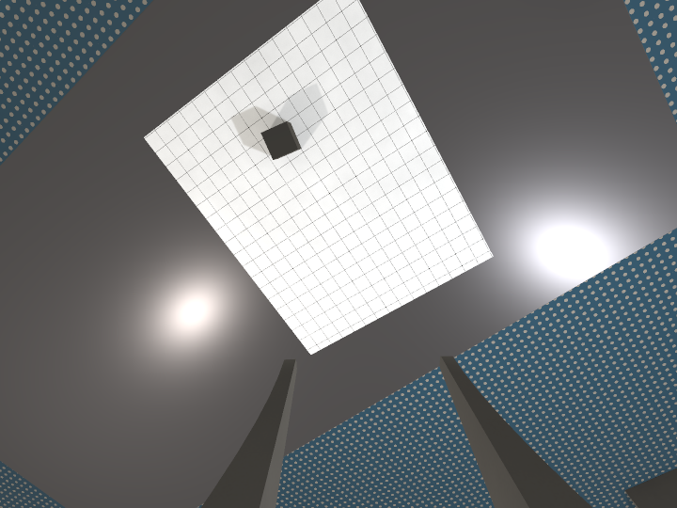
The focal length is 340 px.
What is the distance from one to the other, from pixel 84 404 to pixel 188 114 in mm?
504

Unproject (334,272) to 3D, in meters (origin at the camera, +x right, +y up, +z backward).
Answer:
(-0.006, -0.026, -0.467)

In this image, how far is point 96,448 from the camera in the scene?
58.4 centimetres

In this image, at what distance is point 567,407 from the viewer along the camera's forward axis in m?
1.424

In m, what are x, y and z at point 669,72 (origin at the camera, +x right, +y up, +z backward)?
(1.007, 0.550, -1.019)

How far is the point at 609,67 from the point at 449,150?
0.193 m

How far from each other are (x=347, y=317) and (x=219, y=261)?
0.649 feet

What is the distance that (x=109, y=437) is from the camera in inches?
22.65

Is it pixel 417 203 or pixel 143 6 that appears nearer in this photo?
pixel 417 203

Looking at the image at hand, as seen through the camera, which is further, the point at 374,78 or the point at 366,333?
the point at 366,333

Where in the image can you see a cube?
(281, 140)

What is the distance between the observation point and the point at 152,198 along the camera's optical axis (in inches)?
17.36

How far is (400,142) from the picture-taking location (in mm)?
411

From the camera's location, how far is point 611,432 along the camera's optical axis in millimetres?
1459

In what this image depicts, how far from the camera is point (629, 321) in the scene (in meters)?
1.287

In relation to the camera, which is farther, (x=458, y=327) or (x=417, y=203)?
(x=458, y=327)

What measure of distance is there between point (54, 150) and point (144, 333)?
0.272 metres

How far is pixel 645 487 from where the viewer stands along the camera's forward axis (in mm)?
1525
